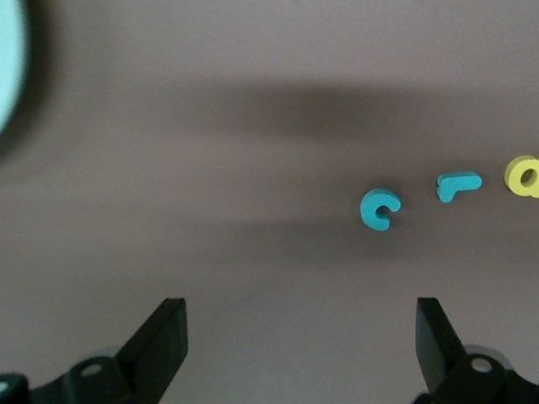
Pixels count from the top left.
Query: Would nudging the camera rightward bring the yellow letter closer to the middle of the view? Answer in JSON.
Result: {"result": "yes"}
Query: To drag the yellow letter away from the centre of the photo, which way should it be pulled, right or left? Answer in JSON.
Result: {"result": "right"}
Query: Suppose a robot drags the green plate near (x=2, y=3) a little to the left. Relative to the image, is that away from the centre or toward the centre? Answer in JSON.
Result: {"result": "away from the centre"}
